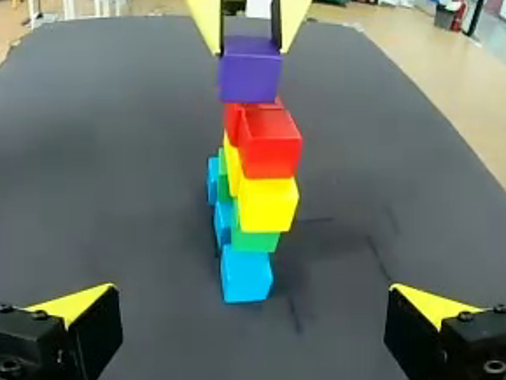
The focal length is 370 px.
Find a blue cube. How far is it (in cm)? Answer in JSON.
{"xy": [245, 270], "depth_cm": 23.6}
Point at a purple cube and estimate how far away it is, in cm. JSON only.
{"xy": [249, 60], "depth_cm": 18.7}
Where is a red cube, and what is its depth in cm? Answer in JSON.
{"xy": [268, 146], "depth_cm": 20.1}
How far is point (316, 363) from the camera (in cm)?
21.6
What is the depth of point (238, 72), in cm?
19.1
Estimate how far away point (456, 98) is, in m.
2.38
